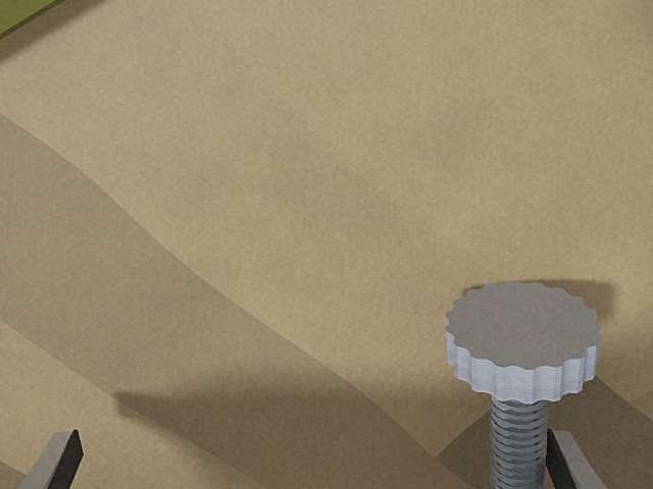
Operator: What distance separates the point at <163, 12> from the bolt seen at <521, 364> in centimetres? Digits only.
Robot: 8.8
Operator: between the point at <235, 291> and the point at <263, 4> which is further from camera
Robot: point at <235, 291>
Operator: Estimate the camera's range to the bolt seen at <521, 364>. Measure in centimetres. Digits only.
Robot: 11.3
Operator: i need the depth for the point at <248, 317>
Measure in centimetres. Digits only.
Robot: 14.2
Operator: Which would the camera see as farther away: the point at <415, 390> or the point at <163, 12>?
Robot: point at <415, 390>
